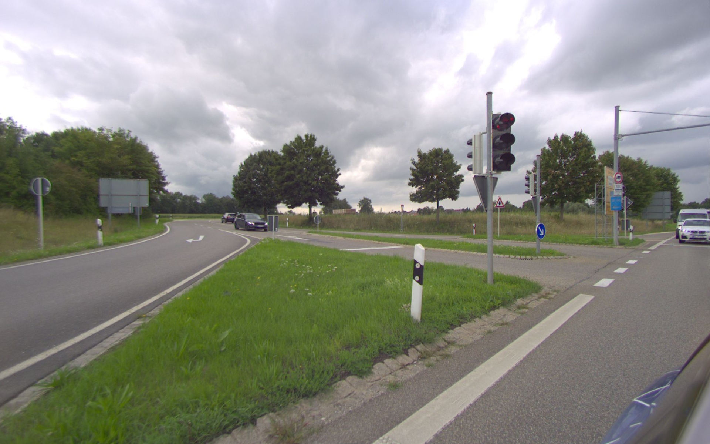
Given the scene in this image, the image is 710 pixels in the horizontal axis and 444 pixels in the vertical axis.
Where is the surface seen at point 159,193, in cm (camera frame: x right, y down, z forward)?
(-2973, -363, 5718)

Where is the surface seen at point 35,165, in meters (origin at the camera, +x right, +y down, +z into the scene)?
(-21.25, -3.36, 24.80)

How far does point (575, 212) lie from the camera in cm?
5144

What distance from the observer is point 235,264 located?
8.48m

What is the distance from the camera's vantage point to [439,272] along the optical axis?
7898mm

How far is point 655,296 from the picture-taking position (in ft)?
22.7

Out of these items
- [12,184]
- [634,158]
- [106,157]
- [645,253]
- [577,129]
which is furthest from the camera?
[634,158]

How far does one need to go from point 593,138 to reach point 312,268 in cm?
4541

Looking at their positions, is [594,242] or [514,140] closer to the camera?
[514,140]

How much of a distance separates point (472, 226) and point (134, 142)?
4417cm

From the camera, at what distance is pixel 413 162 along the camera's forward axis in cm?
3968

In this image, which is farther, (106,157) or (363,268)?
(106,157)

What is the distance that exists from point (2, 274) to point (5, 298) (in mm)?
3001

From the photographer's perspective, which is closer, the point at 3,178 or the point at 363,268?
the point at 363,268

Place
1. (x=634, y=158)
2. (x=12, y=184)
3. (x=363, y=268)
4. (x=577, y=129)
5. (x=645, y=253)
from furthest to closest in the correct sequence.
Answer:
(x=634, y=158) > (x=577, y=129) > (x=12, y=184) > (x=645, y=253) > (x=363, y=268)

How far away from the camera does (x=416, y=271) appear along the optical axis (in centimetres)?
779

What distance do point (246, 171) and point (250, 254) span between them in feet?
165

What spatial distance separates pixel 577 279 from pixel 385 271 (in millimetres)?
4521

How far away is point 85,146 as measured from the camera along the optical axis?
36803 millimetres

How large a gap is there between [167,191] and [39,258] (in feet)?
169

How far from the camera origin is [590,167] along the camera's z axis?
40980 mm

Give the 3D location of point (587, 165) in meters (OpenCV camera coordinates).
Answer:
(26.57, -5.66, 41.12)

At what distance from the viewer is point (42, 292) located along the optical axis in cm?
671
